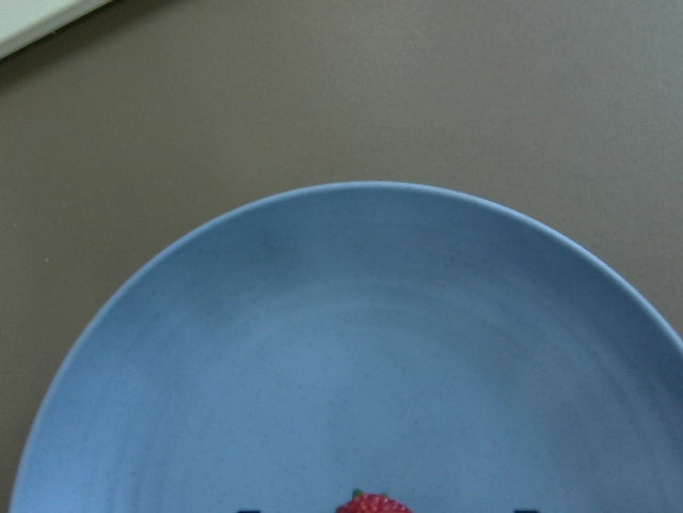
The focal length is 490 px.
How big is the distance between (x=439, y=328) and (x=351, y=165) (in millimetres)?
74

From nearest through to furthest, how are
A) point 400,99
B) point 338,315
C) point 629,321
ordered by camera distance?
point 629,321, point 338,315, point 400,99

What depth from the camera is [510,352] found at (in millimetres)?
171

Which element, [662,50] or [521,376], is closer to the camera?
[521,376]

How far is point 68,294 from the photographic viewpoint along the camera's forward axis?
20.3 cm

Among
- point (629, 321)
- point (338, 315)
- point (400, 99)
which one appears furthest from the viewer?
point (400, 99)

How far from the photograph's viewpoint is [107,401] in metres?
0.17

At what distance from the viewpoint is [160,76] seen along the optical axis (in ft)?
0.72

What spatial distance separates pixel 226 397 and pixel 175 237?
0.223 ft

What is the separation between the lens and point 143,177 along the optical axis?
0.689 feet

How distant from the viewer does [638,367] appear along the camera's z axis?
0.504ft

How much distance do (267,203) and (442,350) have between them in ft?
0.26

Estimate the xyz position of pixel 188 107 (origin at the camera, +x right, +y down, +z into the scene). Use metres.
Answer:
(-0.067, -0.064, 0.215)

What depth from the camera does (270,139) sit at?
207 mm

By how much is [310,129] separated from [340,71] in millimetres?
29

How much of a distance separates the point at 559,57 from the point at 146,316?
0.19 metres

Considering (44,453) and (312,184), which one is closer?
(44,453)

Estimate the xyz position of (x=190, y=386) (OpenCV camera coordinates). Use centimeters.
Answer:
(-5.6, 4.9, 18.2)

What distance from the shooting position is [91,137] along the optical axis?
217mm

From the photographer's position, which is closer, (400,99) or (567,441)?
(567,441)

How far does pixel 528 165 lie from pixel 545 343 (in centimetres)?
6.9

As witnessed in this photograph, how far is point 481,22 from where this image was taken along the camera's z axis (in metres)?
0.21

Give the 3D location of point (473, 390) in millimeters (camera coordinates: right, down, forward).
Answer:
(45, 47, 172)
